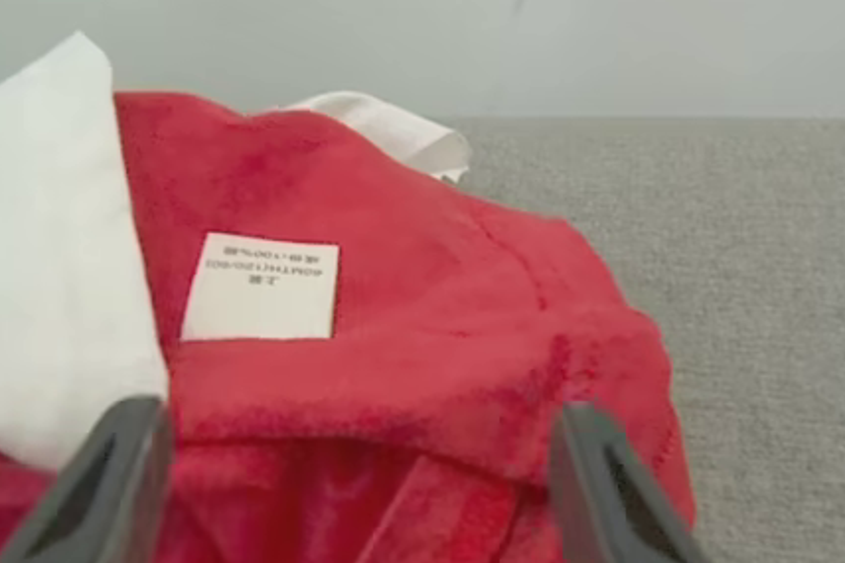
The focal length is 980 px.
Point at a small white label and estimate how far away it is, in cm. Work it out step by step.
Location: (263, 293)
Edge pixels: (192, 286), (333, 299)
Apparent size = √((333 − 192)² + (299 − 286)²) = 142 px
Real size ≈ 2.5 cm
Depth = focal length × real size / apparent size = 980 × 2.5 / 142 = 17.3 cm
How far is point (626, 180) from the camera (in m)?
0.281
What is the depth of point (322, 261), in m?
0.179
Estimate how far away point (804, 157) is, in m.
0.289
